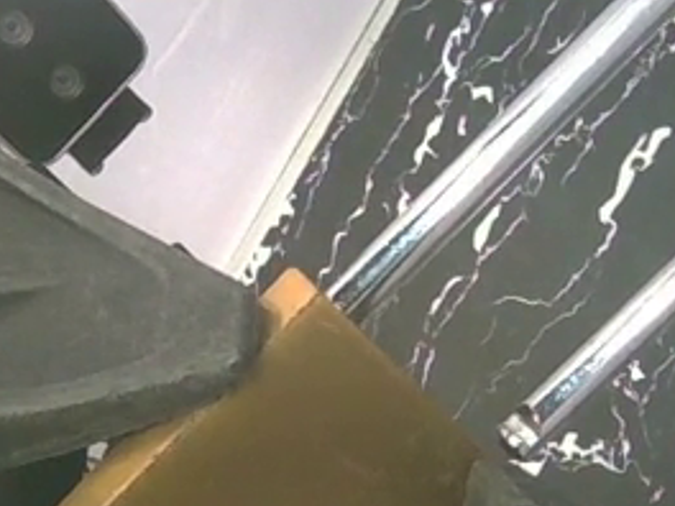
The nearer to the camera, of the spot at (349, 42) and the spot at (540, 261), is the spot at (540, 261).
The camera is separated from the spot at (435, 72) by 648 mm.
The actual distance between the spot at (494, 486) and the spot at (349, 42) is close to 598 mm.
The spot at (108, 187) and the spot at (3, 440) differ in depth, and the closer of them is the spot at (3, 440).
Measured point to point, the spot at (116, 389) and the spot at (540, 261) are 456 mm apart.
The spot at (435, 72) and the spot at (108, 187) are 218 mm apart.
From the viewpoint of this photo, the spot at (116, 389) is 130 mm away.
